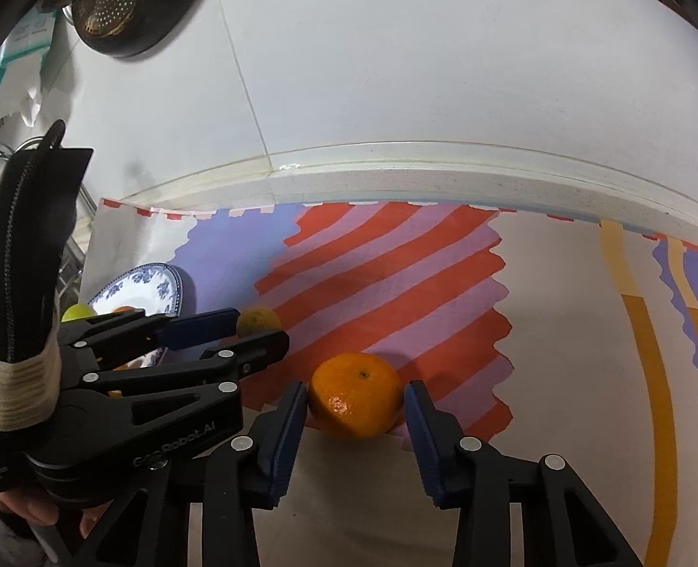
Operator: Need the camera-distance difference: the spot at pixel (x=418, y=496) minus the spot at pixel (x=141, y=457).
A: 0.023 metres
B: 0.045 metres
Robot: B
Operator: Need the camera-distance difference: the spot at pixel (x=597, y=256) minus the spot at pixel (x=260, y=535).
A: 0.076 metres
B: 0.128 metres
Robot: A
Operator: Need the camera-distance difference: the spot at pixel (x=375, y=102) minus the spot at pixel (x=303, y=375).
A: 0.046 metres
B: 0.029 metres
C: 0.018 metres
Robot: A
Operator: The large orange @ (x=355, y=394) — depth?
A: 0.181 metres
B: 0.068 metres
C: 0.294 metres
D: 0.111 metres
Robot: D
